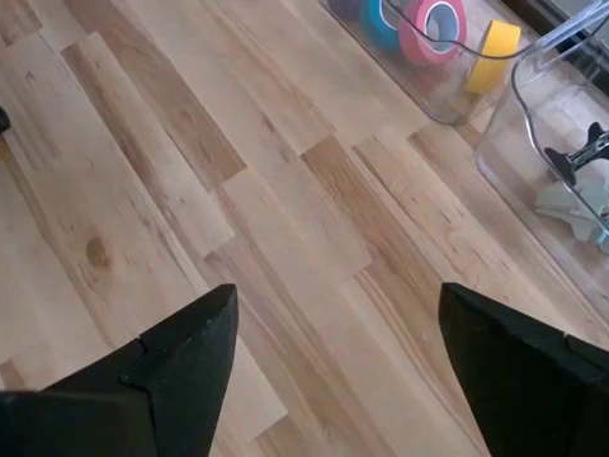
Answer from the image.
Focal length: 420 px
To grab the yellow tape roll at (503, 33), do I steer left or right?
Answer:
Right.
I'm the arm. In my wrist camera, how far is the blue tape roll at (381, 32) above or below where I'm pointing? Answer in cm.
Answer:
9.3 centimeters up.
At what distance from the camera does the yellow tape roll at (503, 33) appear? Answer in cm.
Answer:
34.1 centimeters.
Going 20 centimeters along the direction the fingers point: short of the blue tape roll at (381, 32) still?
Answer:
Yep.
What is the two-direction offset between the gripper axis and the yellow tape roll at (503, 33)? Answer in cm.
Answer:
15.4 centimeters to the right, 8.8 centimeters up.
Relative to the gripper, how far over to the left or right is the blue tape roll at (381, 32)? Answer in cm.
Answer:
6.1 centimeters to the right.
